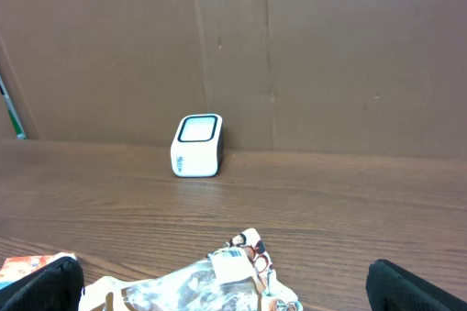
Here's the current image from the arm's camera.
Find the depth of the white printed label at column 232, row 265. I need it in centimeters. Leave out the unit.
30.9
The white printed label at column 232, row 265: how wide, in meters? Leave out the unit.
0.036
